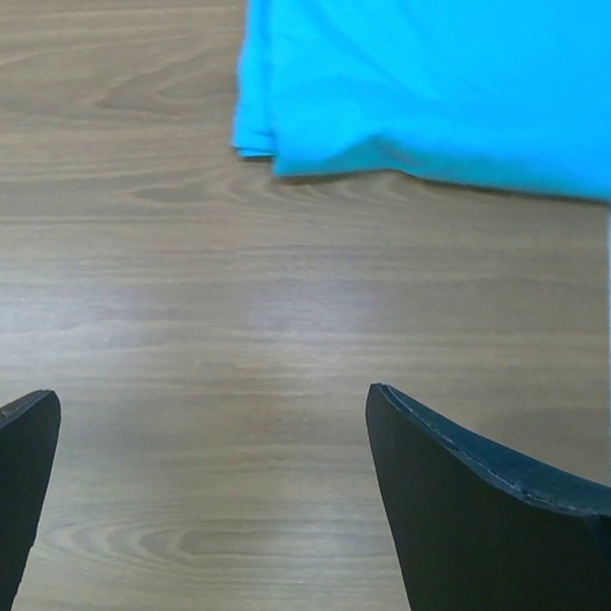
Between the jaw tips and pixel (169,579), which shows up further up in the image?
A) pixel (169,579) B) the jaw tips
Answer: B) the jaw tips
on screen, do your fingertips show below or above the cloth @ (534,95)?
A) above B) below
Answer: B) below
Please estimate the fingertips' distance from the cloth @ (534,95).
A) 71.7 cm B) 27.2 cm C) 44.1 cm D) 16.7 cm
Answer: B) 27.2 cm
